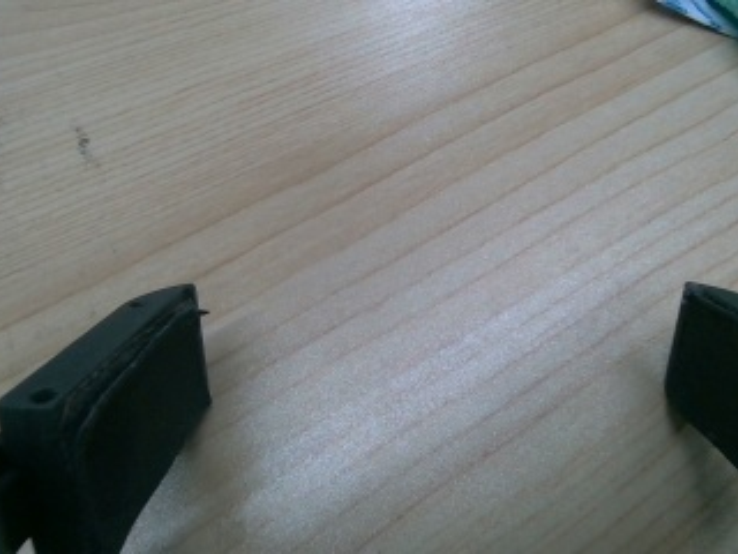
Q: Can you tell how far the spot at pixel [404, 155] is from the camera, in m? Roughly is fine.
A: 0.12 m.
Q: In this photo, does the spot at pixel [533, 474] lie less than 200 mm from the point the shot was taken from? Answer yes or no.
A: Yes.
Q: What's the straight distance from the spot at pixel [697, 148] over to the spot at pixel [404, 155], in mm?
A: 73 mm.
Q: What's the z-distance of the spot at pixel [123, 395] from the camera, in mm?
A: 64 mm.
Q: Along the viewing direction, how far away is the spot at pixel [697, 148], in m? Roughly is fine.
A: 0.12 m.
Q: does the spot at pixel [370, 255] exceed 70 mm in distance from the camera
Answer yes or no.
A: Yes.
